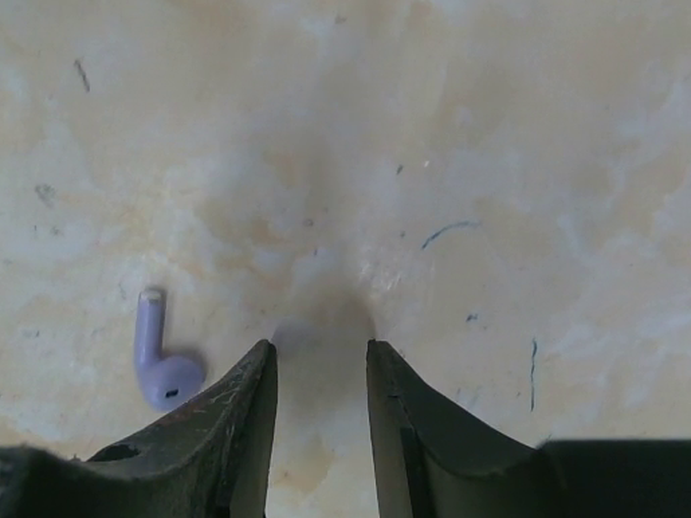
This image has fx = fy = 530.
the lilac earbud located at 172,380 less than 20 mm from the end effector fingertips No
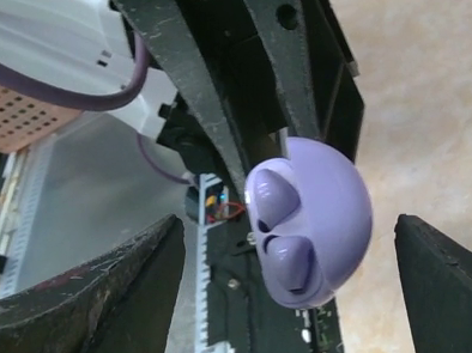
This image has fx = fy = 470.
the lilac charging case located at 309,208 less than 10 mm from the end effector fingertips No
